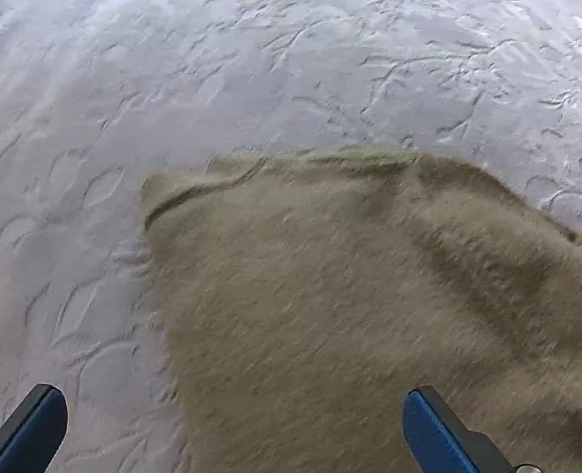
<question>Would the lilac embossed bedspread seen at (231, 49) be more than 20 cm from the camera in this shot?
(a) No
(b) Yes</question>
<answer>b</answer>
<question>Order pixel (198, 6) and pixel (522, 471) by distance to the camera: which is closest?
(a) pixel (198, 6)
(b) pixel (522, 471)</question>
<answer>b</answer>
<question>How far is pixel (115, 199) beyond pixel (491, 417) as seen from the camera?
(a) 7 cm
(b) 4 cm</question>
<answer>a</answer>
<question>Guess how far pixel (63, 73) is from the lens.
(a) 30 cm
(b) 142 cm
(c) 50 cm
(d) 85 cm</question>
<answer>a</answer>
